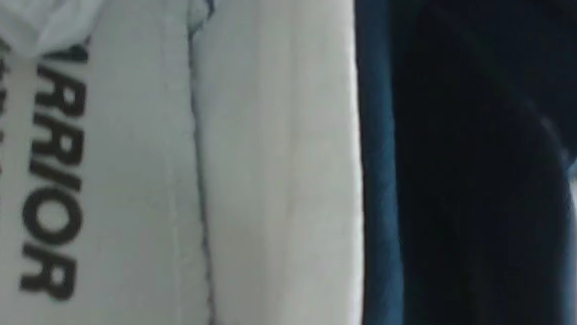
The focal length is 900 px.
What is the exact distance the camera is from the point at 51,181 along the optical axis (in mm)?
134

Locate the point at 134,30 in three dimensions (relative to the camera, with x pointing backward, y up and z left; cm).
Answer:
(-15.0, 2.2, 2.6)

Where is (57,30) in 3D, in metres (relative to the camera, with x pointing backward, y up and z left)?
(-0.137, 0.020, 0.035)

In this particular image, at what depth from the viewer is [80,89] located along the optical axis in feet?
0.463

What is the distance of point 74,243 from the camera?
132 millimetres

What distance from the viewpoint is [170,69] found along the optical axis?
0.493 ft

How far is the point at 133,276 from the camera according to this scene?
0.135 m

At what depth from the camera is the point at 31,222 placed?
0.130 m

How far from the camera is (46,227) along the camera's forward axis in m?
0.131

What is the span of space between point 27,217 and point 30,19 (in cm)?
3.0

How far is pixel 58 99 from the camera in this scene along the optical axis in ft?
0.455

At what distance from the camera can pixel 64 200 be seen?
0.134m

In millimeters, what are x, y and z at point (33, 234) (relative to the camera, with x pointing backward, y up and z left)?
(-130, -11, 37)
